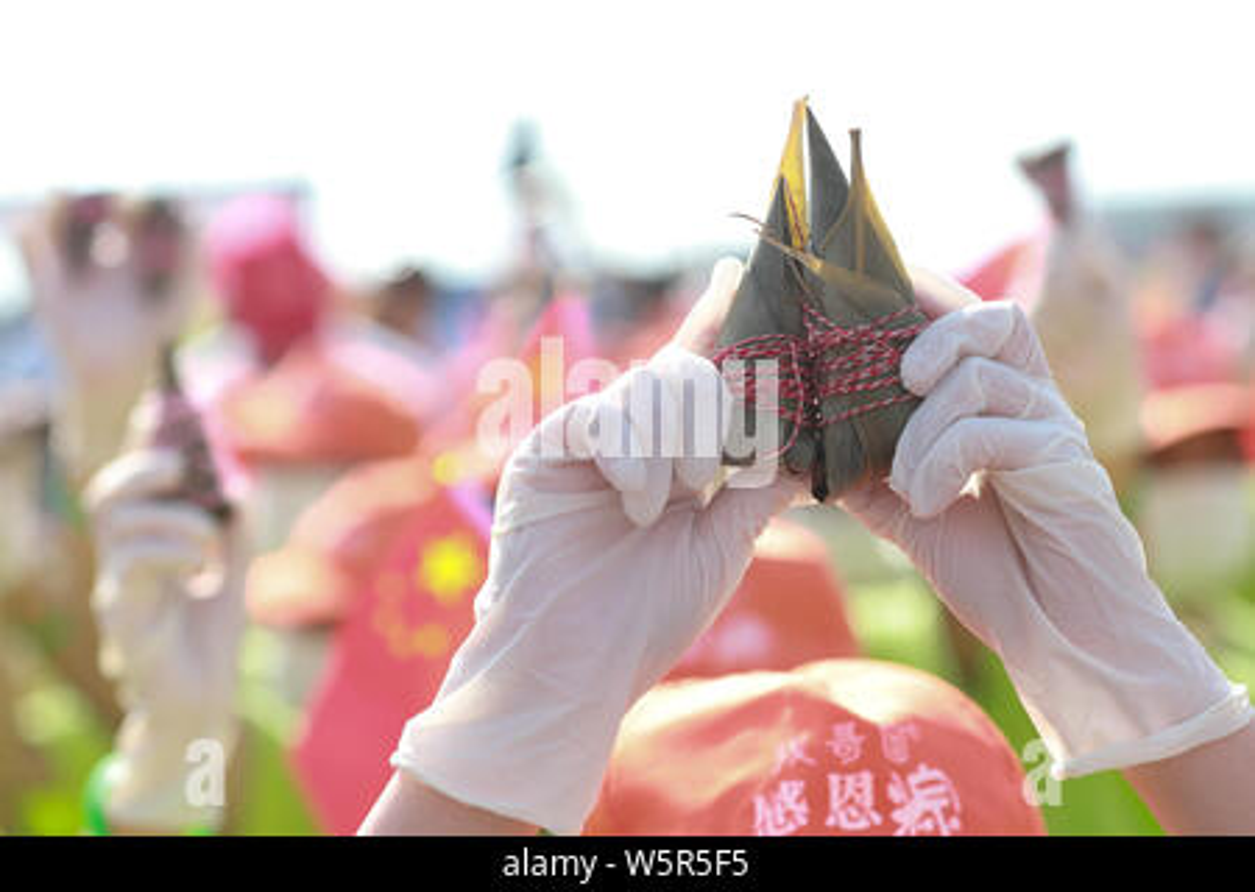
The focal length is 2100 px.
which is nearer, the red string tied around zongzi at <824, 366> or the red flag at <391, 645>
The red string tied around zongzi.
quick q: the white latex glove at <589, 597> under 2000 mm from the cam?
Yep.
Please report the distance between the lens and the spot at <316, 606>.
1478 mm.
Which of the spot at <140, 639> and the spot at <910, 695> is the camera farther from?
The spot at <140, 639>.
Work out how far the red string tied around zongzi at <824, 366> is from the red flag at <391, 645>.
479 mm.
